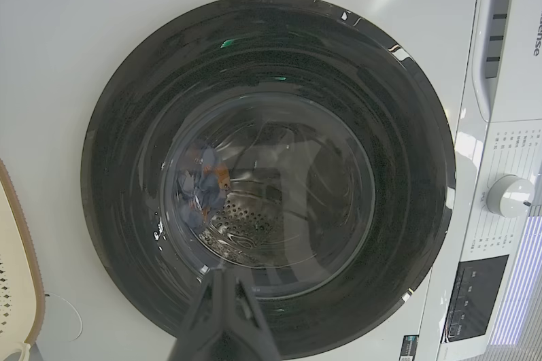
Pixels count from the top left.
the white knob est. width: 5 centimeters
